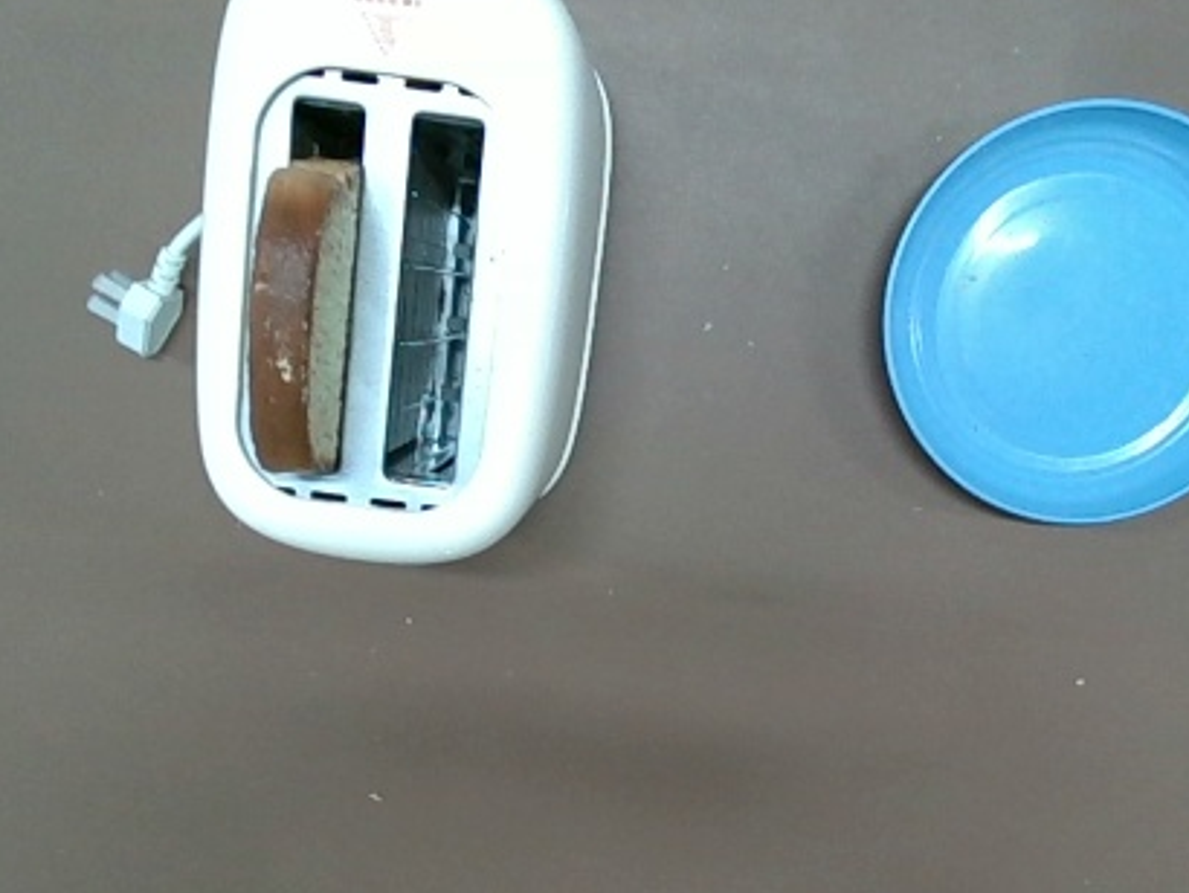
- How long is the crusty brown bread slice located at <311, 198> at its longest point? Use mm.
- Looks like 100 millimetres.
- Estimate the distance that separates the blue plate located at <1091, 314> and the crusty brown bread slice located at <311, 198>. Use mm.
- 376 millimetres or so.
- What's the z-distance of the blue plate located at <1091, 314> from the camera? Use mm.
- Maybe 546 millimetres.
